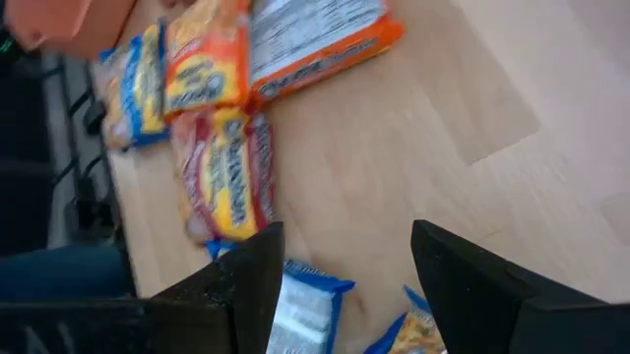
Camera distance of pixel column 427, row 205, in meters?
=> 0.223 m
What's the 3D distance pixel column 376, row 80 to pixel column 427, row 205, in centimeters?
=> 10.5 cm
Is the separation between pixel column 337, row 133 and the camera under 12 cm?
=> Nope
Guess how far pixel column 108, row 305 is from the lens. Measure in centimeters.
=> 3.5 cm
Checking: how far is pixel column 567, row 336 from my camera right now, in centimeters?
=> 4.7 cm
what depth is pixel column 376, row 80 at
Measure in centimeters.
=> 25.1 cm
